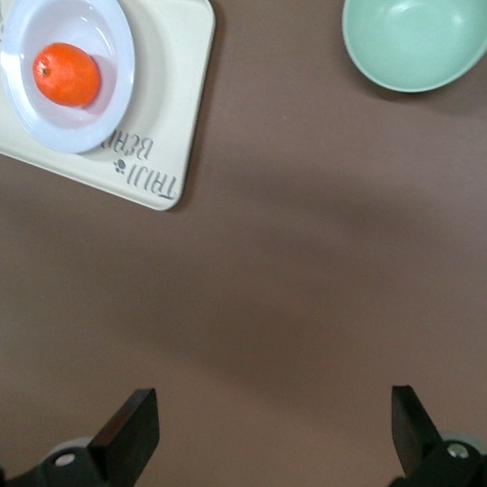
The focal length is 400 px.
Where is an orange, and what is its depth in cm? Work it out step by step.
Location: (66, 72)
Edge pixels: (53, 102), (79, 49)
Apparent size = √((79 - 53)² + (102 - 49)²) = 59 px
Physical size ≈ 7.3 cm
Depth = focal length · physical size / apparent size = 400 · 7.3 / 59 = 49.5 cm
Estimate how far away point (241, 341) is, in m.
0.52
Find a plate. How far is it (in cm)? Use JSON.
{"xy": [409, 45], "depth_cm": 39.4}
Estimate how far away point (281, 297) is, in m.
0.49
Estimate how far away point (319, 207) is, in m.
0.46
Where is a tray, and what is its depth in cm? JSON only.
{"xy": [138, 164], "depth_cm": 52.9}
